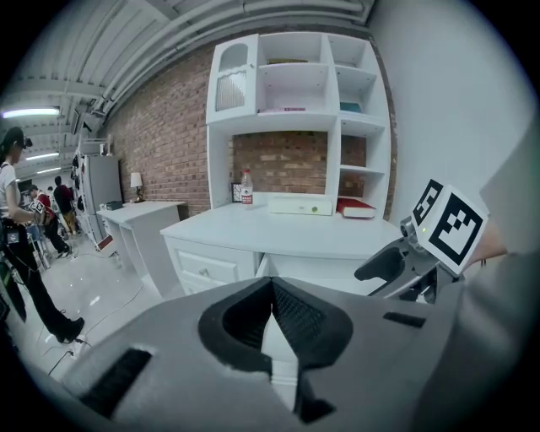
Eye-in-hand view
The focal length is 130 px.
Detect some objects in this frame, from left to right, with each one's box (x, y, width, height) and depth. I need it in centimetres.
1. black picture frame: [230, 182, 11, 20], 90.8 cm
2. plastic bottle: [240, 170, 13, 34], 68.0 cm
3. white box: [267, 197, 65, 19], 62.9 cm
4. red book: [336, 197, 39, 22], 54.8 cm
5. teal book: [340, 102, 21, 11], 60.6 cm

